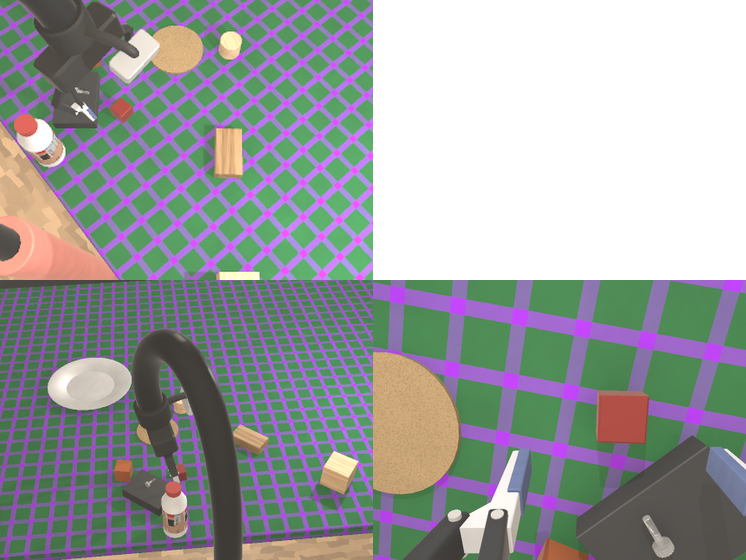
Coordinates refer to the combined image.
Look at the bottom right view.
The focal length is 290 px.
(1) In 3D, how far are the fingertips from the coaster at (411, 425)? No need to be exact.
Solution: 14 cm in a straight line.
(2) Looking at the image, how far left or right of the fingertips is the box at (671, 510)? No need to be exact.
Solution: About 4 cm right.
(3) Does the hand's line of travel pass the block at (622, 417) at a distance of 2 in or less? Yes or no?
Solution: yes
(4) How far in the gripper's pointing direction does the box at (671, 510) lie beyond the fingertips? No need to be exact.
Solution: 1 cm in the pointing direction.
